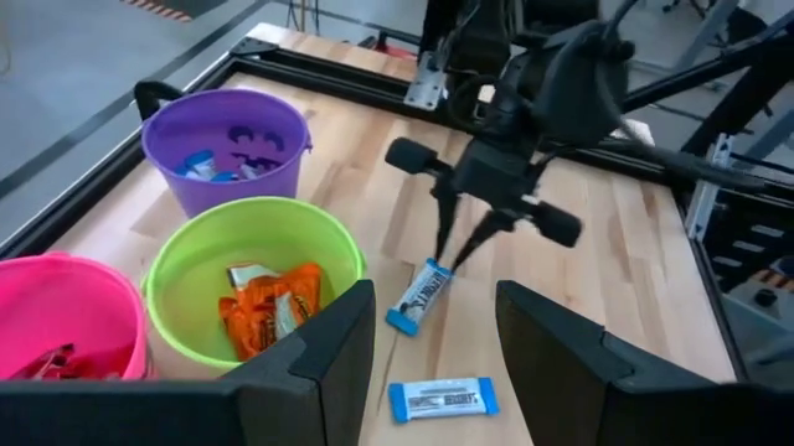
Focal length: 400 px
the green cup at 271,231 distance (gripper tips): 0.276 meters
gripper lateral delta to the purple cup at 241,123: left: 0.190 meters
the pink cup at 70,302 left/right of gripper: left
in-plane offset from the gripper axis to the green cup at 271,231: left: 0.125 meters, down: 0.069 meters
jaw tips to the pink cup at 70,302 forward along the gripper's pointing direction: 0.159 meters
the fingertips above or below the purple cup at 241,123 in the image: below
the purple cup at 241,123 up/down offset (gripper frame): up: 0.012 meters
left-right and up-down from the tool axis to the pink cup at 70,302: left: 0.255 meters, down: 0.098 meters
